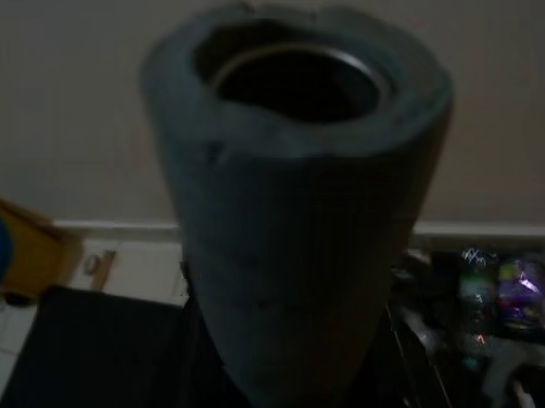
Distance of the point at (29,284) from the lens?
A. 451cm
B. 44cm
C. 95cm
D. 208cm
C.
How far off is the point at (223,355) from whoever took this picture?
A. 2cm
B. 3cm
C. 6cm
C.
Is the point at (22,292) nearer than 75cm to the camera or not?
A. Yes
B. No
B.
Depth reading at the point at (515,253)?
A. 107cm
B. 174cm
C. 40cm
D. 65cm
D.
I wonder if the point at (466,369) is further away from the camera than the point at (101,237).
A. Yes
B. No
B.
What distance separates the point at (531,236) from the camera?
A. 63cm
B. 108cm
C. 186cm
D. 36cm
A.
